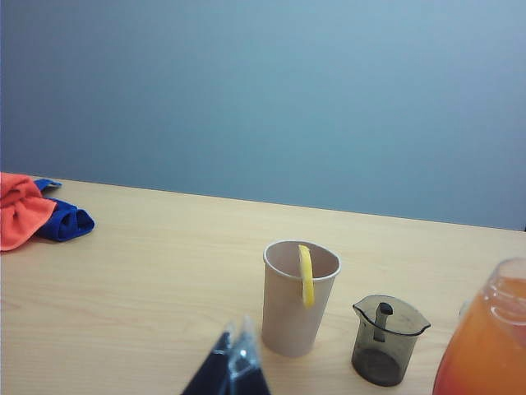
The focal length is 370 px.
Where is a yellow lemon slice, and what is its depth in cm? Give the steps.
Pixel: (306, 274)
Edge pixels: (304, 245), (309, 307)
Size in the image = √((309 - 304)² + (307 - 245)²) = 62 px
Actual size ≈ 5.2 cm
Depth = focal length · actual size / size in the image = 370 · 5.2 / 62 = 31.0 cm
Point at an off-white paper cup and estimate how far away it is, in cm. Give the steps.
Pixel: (300, 300)
Edge pixels: (264, 286), (325, 309)
Size in the image = √((325 - 264)² + (309 - 286)²) = 65 px
Actual size ≈ 6.4 cm
Depth = focal length · actual size / size in the image = 370 · 6.4 / 65 = 36.4 cm
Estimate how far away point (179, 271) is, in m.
0.47
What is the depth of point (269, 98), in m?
0.69
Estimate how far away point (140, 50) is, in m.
0.66
